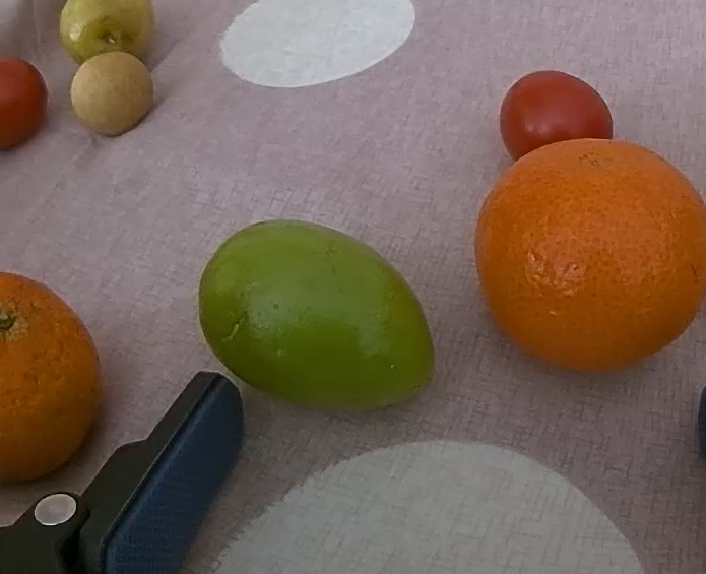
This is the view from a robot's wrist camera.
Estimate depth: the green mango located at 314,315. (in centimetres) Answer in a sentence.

From where the picture was taken, the green mango located at 314,315 is about 10.5cm away.

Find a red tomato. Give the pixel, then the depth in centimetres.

556,114, 13.7cm

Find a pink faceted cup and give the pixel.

I don't see the pink faceted cup anywhere in the frame.

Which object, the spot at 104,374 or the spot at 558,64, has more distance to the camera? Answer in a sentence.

Between the spot at 104,374 and the spot at 558,64, the object deeper in the scene is the spot at 558,64.

